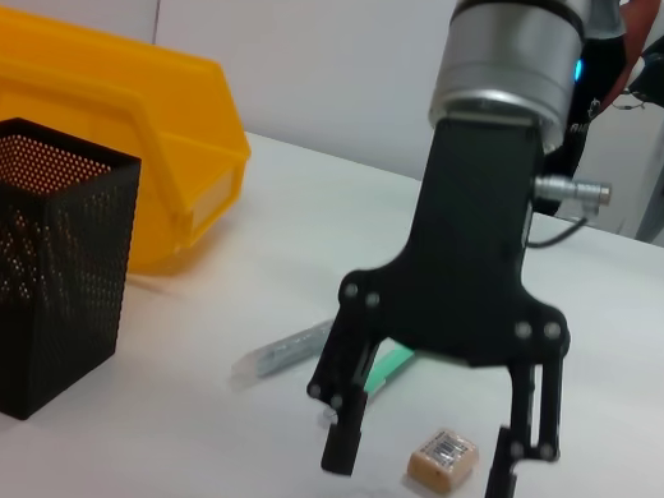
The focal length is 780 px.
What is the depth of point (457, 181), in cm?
28.2
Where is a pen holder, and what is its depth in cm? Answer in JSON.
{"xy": [40, 201], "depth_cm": 30.7}
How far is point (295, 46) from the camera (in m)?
0.837
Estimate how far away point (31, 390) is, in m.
0.344
